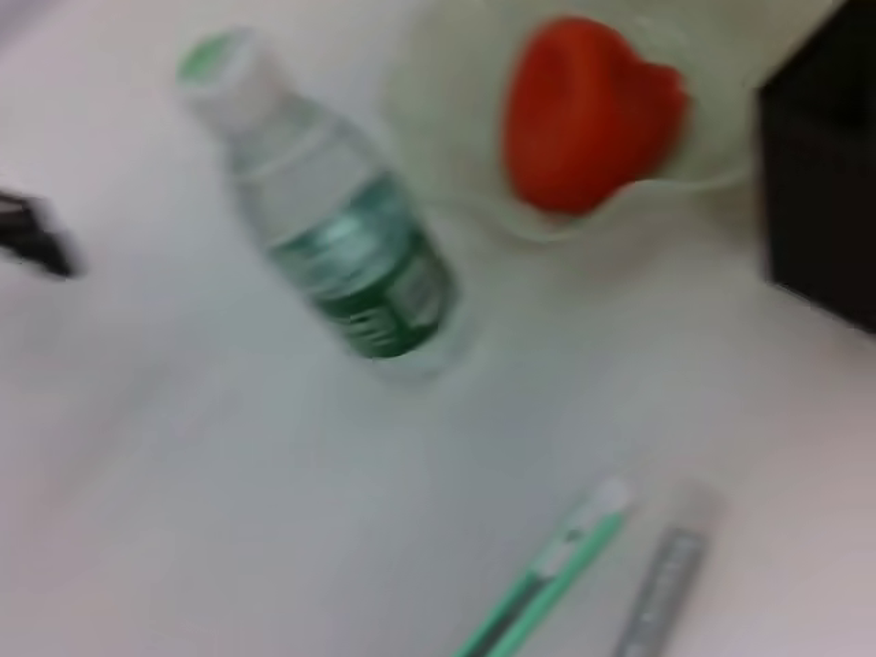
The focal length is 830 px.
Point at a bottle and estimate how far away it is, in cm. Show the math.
Location: (344, 233)
Edge pixels: (253, 233), (377, 150)
Size in pixels = sqrt((377 - 253)^2 + (233 - 150)^2) = 149 px
Real size: about 5.9 cm
Distance = focal length * real size / size in pixels = 830 * 5.9 / 149 = 32.9 cm
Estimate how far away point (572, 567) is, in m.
0.321
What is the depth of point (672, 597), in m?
0.305
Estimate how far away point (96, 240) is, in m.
0.526
